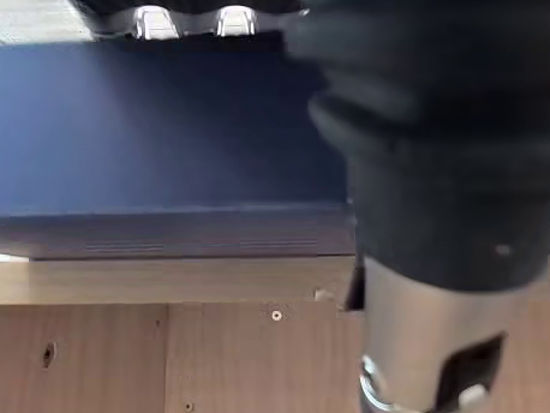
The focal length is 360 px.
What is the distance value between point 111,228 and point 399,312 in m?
0.06

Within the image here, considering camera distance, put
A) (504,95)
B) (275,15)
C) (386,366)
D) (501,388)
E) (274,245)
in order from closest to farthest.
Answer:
(504,95), (386,366), (275,15), (274,245), (501,388)

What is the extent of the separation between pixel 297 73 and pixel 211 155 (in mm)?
28

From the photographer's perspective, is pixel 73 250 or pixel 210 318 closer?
pixel 73 250

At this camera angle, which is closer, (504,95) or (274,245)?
(504,95)

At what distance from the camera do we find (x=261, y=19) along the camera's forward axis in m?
0.09

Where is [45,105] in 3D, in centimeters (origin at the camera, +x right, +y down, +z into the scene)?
(-5.2, -2.3, 7.8)

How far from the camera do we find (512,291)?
58mm

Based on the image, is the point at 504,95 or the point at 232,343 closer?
the point at 504,95

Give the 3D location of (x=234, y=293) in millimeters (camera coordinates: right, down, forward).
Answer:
(-17, 36, 151)

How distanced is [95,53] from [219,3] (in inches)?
1.27

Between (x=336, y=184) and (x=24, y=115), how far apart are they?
0.231ft

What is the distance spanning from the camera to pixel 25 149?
0.08 meters

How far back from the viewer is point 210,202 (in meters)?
0.07

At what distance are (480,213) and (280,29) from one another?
0.07m

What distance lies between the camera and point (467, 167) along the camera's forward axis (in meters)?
0.05

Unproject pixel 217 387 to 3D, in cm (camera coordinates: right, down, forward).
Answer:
(-5.5, 17.3, 35.2)

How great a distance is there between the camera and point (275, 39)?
0.286 ft

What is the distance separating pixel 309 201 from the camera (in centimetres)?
7.3

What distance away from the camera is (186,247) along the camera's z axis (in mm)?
123

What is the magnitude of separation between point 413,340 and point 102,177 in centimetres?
6.8

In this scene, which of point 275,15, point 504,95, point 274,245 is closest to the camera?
point 504,95

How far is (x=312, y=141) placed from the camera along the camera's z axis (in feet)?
0.26
